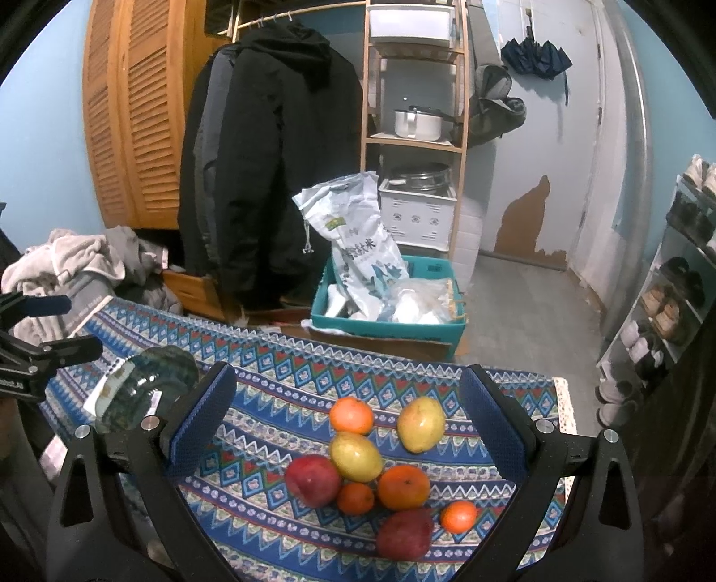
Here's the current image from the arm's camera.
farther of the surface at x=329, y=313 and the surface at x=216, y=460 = The surface at x=329, y=313.
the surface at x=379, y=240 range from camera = 28.3 inches.
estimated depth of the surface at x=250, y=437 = 13.8 inches.
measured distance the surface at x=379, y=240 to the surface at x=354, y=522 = 24.9 inches.
